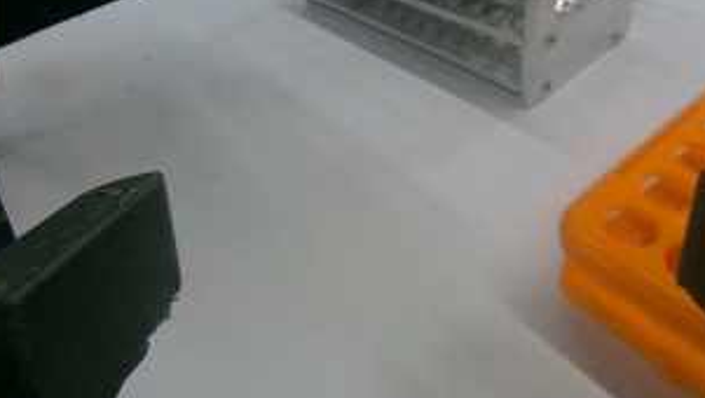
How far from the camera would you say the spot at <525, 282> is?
Approximately 21 cm
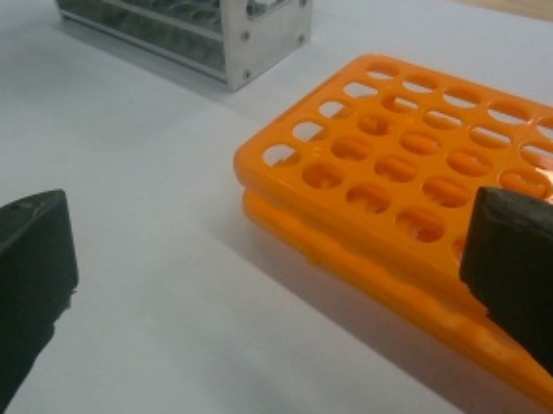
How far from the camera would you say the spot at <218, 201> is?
Approximately 24 cm
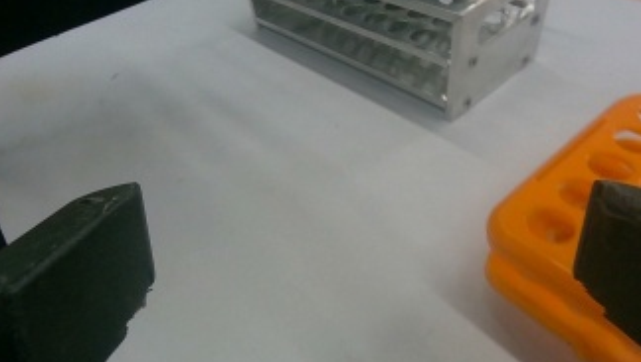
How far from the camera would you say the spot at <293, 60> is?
Approximately 38 cm
